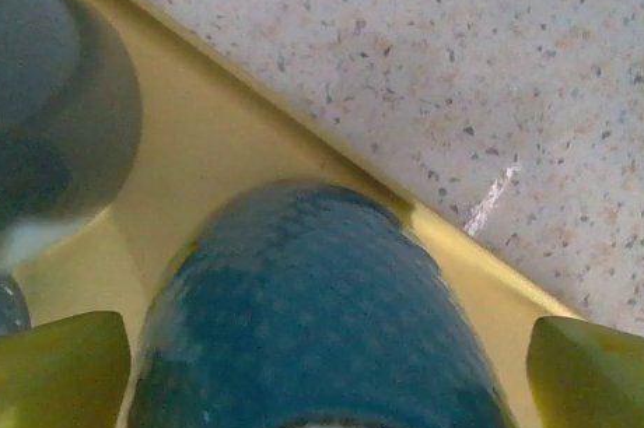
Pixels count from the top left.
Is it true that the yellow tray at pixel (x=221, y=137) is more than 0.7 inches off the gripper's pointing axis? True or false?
True

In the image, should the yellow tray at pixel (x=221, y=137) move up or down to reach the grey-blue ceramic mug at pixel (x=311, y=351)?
Down

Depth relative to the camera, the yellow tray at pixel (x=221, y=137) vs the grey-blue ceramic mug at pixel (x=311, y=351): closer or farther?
Farther

